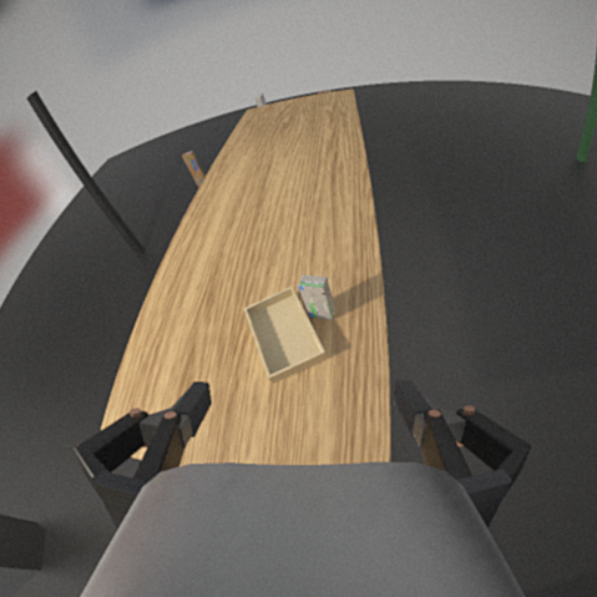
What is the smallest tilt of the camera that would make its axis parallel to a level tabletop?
51°
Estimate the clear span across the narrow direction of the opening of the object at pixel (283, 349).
82 mm
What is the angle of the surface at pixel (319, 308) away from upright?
0°
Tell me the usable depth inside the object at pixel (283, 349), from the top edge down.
19 mm
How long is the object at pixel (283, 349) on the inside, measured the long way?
132 mm
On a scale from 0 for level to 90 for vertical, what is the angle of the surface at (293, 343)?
0°
